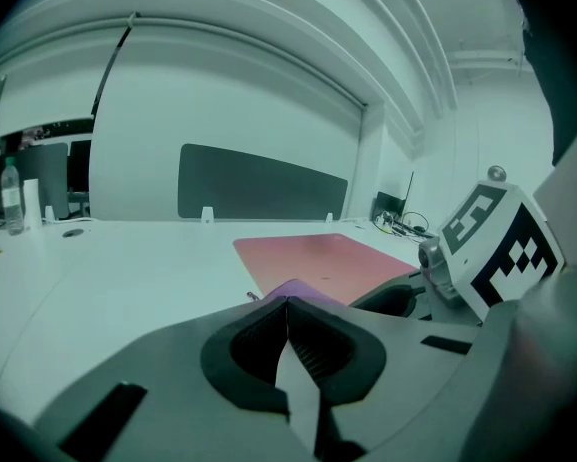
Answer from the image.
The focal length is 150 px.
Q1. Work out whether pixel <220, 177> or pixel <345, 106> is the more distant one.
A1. pixel <345, 106>

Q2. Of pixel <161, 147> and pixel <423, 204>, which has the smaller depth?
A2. pixel <161, 147>

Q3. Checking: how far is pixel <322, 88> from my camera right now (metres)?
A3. 0.796

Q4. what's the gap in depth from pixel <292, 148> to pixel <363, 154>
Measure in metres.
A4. 0.279

